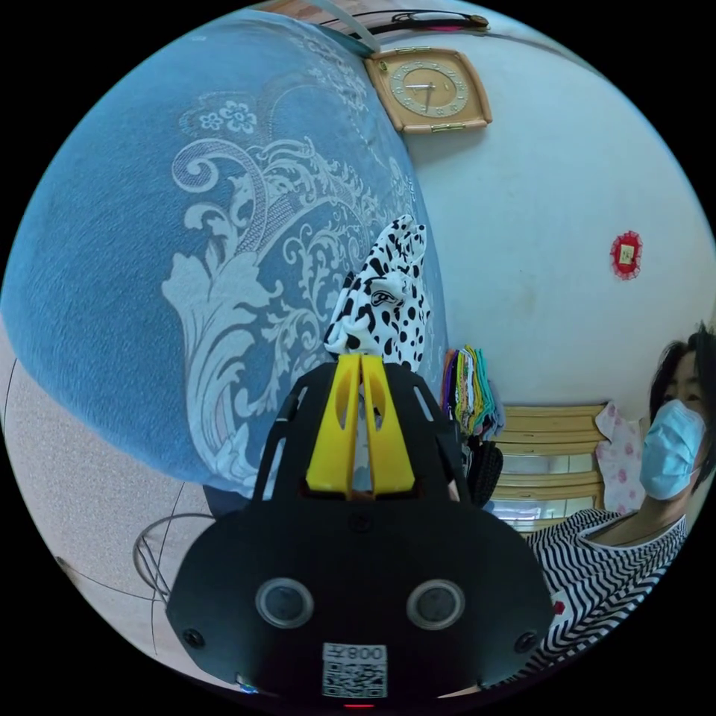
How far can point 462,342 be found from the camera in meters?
1.431

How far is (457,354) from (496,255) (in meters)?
0.631

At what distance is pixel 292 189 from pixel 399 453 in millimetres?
233

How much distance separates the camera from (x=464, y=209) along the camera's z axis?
74.8cm

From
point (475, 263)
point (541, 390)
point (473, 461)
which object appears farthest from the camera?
point (541, 390)

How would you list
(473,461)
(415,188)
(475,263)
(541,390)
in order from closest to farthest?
(415,188)
(475,263)
(473,461)
(541,390)

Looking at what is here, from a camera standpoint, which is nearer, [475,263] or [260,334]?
[260,334]

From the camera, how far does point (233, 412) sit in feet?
0.391

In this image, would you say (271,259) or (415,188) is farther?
(415,188)

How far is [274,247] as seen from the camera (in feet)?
0.488

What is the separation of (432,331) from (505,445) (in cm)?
164.9

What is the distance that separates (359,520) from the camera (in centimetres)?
4.9

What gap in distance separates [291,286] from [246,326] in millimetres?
60

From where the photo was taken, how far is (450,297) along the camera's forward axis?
1159 mm

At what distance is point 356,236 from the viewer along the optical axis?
0.895 feet

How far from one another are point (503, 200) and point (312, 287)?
1.054 m

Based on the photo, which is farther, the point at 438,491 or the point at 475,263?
the point at 475,263

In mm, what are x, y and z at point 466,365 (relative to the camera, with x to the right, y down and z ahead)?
(630, 11, 1163)

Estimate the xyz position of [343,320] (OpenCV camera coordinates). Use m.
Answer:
(-0.019, -0.047, 0.221)

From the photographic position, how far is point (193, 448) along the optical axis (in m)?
0.096

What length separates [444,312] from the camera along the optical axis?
119.7 cm

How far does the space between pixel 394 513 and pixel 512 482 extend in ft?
7.289

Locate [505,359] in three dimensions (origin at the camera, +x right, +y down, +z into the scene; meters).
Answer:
(1.130, -0.038, 1.416)
